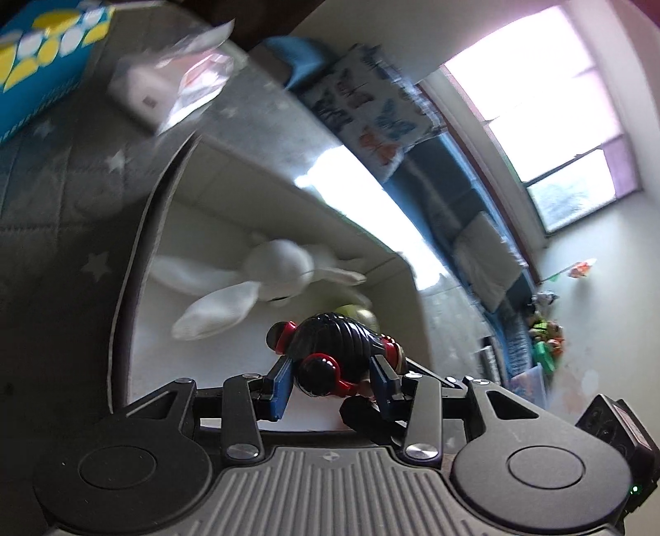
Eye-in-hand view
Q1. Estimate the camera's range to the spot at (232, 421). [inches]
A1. Approx. 2.9 inches

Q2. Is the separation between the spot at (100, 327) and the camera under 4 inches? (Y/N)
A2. N

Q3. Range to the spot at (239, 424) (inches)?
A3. Approx. 2.8 inches

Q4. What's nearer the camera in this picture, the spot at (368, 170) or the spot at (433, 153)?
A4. The spot at (368, 170)

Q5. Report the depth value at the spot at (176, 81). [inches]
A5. Approx. 7.8 inches

